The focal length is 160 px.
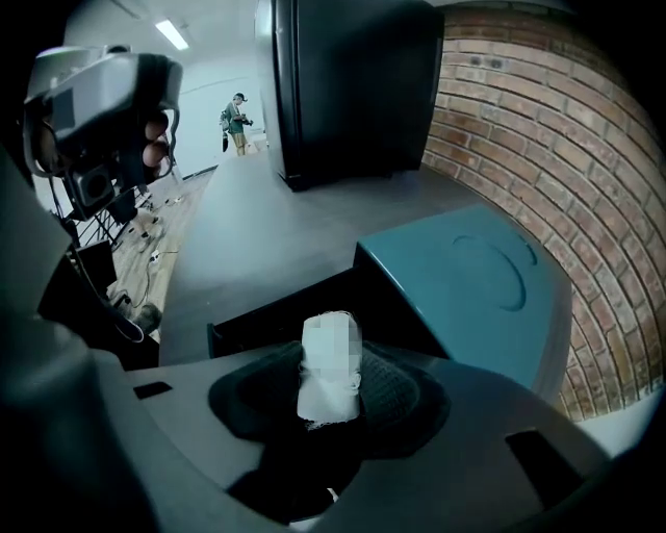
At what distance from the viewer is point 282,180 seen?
369 mm

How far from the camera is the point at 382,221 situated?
0.25 metres

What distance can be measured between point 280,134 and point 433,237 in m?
0.30

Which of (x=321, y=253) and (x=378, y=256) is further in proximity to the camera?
(x=321, y=253)

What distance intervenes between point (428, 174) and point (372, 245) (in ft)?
1.78

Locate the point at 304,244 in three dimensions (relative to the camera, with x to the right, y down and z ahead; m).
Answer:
(-0.036, -0.027, 0.211)

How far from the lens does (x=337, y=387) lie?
3.39 inches

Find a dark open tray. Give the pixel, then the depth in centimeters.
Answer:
(276, 309), 11.4 centimeters

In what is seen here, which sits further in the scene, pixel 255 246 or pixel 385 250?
pixel 255 246

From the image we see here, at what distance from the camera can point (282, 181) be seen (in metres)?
0.36

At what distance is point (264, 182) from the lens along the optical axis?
1.194 ft

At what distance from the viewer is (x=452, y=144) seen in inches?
15.43

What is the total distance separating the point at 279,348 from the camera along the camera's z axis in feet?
0.27

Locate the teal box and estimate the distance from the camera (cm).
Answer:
[474, 282], 8.8 cm

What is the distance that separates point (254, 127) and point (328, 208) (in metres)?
4.08

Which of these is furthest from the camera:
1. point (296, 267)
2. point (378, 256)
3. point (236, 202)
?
point (236, 202)

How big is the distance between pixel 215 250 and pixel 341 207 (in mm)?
219

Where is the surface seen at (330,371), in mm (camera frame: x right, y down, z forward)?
(0, 70, 91)

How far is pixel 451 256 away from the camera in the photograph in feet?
0.34
